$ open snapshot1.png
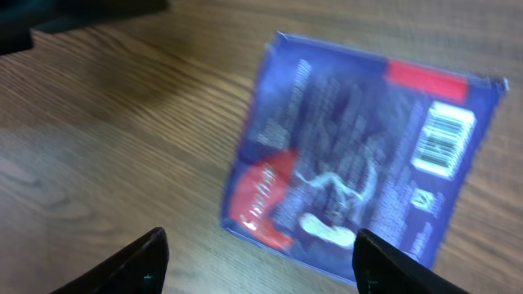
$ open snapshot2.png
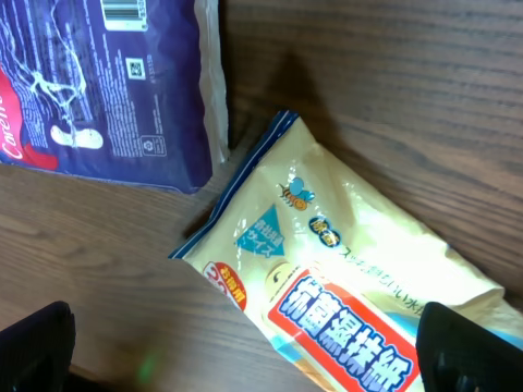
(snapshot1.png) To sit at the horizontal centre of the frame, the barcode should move left.
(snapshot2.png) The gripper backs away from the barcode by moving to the right.
